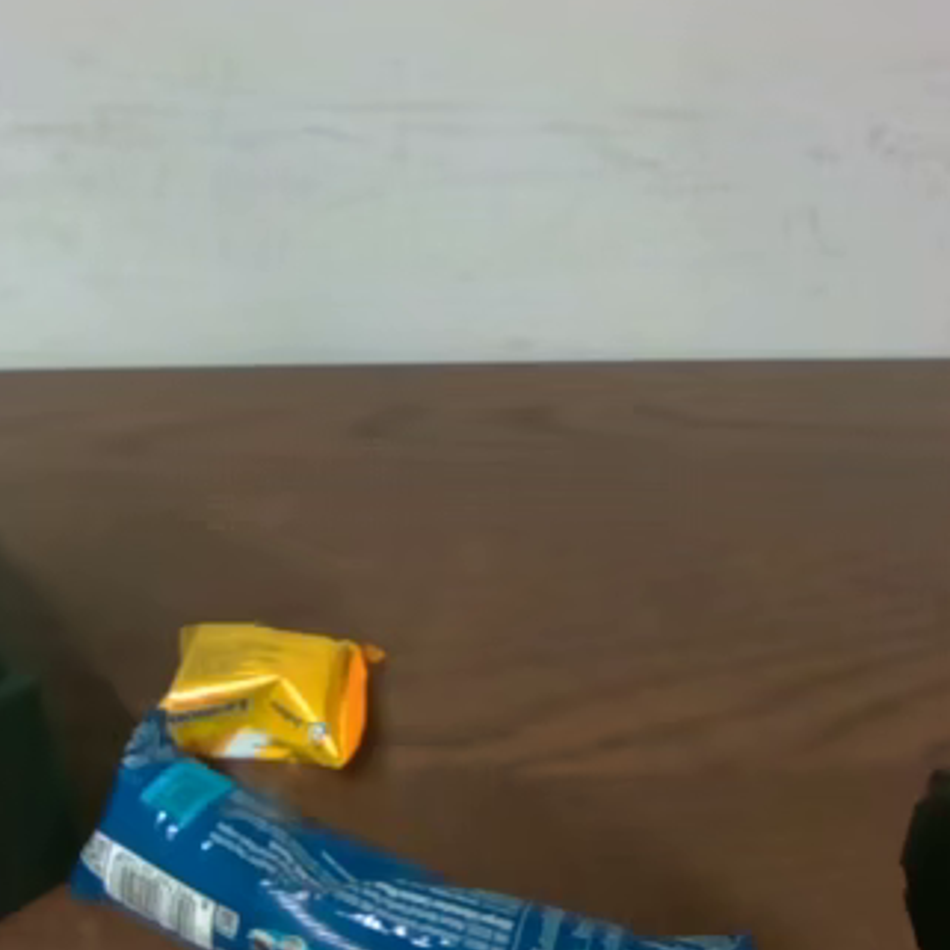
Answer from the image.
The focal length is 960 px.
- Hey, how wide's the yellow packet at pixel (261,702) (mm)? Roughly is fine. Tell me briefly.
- roughly 41 mm
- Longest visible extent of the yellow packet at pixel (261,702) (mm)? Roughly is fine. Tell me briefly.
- Best guess, 62 mm.
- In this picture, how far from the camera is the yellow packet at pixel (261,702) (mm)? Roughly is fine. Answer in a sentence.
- The depth is 308 mm.
